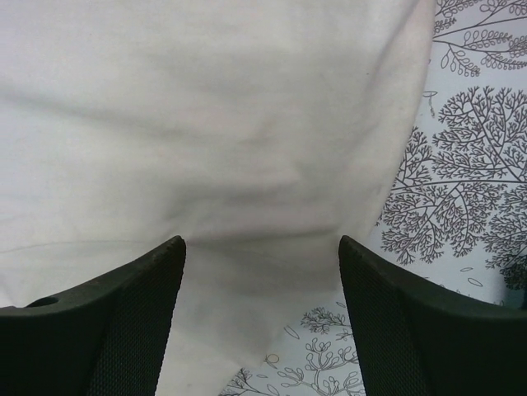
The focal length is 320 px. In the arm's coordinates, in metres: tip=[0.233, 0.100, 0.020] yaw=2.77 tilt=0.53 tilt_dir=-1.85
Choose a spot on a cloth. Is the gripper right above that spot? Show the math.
Cloth: at (239, 127)
Spot straight below the gripper: (262, 233)
Offset right in the image ≈ -0.010 m
Offset up in the image ≈ 0.052 m
Image right, in the arm's axes = (cos(yaw), sin(yaw)) = (cos(2.77), sin(2.77)) = (-0.932, 0.363)
Image up, in the arm's axes = (-sin(yaw), cos(yaw)) = (-0.363, -0.932)
Move = offset right · image right + offset up · image up = -0.010 · (-0.932, 0.363) + 0.052 · (-0.363, -0.932) = (-0.010, -0.052) m
Target = tip + move = (0.233, 0.100) + (-0.010, -0.052) = (0.223, 0.048) m
Length of the move = √((-0.010)² + (-0.052)²) = 0.053 m
Lined up (within 0.02 m)? 0.053 ≥ 0.02, so no
